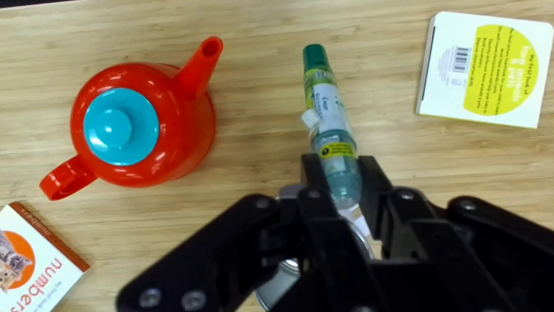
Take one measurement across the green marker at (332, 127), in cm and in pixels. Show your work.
Physical size ≈ 2.0 cm
Endpoints: (308, 135), (348, 123)
Size in the image = √((348 − 308)² + (135 − 123)²) = 42 px
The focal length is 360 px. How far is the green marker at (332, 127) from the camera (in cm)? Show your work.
Depth = focal length × physical size ÷ size in the image = 360 × 2.0 ÷ 42 = 17.1 cm
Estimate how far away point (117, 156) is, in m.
0.266
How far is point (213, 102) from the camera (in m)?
0.348
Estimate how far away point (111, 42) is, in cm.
35.1
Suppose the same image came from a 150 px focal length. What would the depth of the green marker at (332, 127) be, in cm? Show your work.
Depth = focal length × physical size ÷ size in the image = 150 × 2.0 ÷ 42 = 7.1 cm
